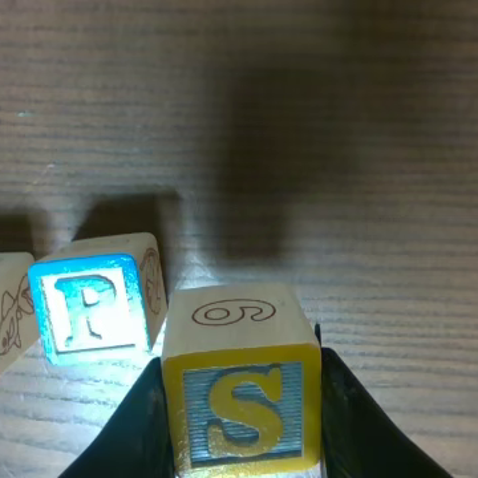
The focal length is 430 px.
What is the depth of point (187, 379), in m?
0.08
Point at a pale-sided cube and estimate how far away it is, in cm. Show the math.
Position in the image: (242, 347)
Opposite edges: (165, 384), (319, 376)
Span in pixels = √((319 − 165)² + (384 − 376)²) = 154 px
Physical span ≈ 3.0 cm
Depth = focal length × physical span / span in pixels = 430 × 3.0 / 154 = 8.4 cm
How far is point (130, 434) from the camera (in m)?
0.06
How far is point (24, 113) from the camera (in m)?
0.14
